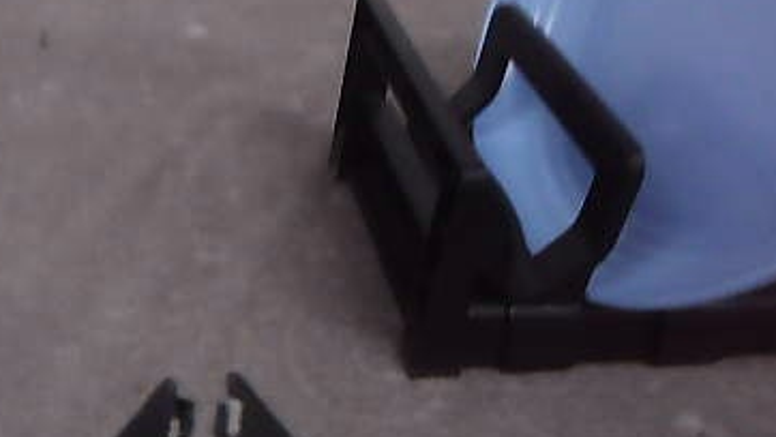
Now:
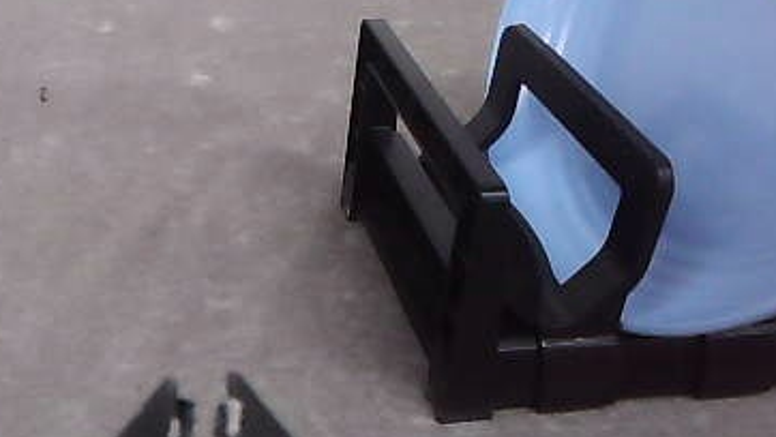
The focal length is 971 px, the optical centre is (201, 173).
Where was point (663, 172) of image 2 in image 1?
[635, 159]
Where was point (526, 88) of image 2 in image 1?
[513, 64]
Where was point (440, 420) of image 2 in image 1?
[411, 376]
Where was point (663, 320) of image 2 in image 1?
[626, 293]
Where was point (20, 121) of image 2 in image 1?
[20, 66]
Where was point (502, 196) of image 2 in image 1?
[482, 173]
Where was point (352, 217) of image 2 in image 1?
[339, 177]
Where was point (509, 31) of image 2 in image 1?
[499, 10]
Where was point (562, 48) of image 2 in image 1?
[549, 29]
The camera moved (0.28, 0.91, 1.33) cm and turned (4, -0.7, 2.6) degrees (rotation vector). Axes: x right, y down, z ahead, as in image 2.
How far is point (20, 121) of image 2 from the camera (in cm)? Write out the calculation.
Match in image 1: (20, 66)
Lens distortion: small
Corrected for the turn = (20, 66) rotated by (-4, 0.7, -2.6) degrees = (30, 142)
Parallax in y = 142 − 121 = 21 px
Pixels from centre = 142 − 173 = -31 px
Depth = (focal length × move down − pixels from centre × move ahead) / parallax = (971 × 0.91 − (-31) × 1.33) / 21 = (883.61 − (-41.23)) / 21 = 924.84 / 21 = 44.0 cm
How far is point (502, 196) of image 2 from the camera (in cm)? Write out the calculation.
Match in image 1: (482, 173)
Lens distortion: small
Corrected for the turn = (482, 173) rotated by (-4, 0.7, -2.6) degrees = (497, 228)
Parallax in y = 228 − 196 = 32 px
Pixels from centre = 228 − 173 = 55 px
Depth = (focal length × move down − pixels from centre × move ahead) / parallax = (971 × 0.91 − 55 × 1.33) / 32 = (883.61 − 73.15) / 32 = 810.46 / 32 = 25.3 cm
